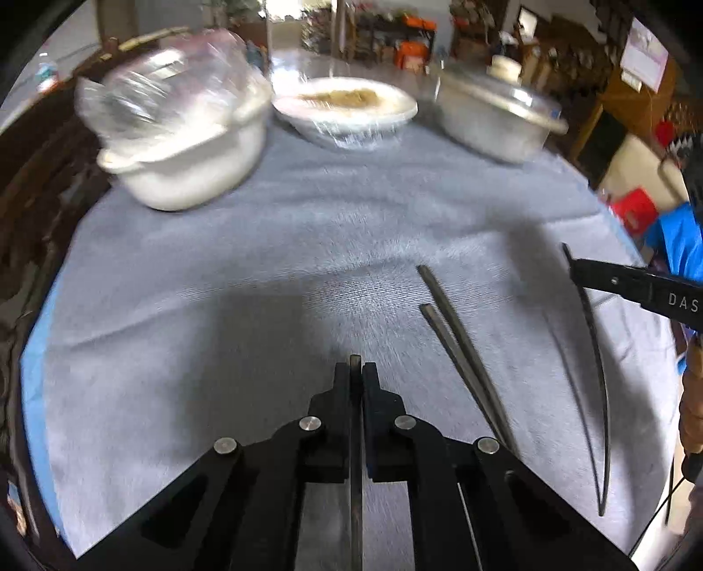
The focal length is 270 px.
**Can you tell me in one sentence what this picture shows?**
A black two-fingered gripper holds a thin dark strip over a cloth-covered table with more strips lying on it, some bowls and a lidded pot at the back, and a cluttered room beyond.

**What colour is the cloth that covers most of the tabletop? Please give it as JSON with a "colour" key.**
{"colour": "grey"}

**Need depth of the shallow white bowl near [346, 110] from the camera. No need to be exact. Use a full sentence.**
The camera is separated from the shallow white bowl near [346, 110] by 30 cm.

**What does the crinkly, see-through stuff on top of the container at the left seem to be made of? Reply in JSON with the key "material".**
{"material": "plastic"}

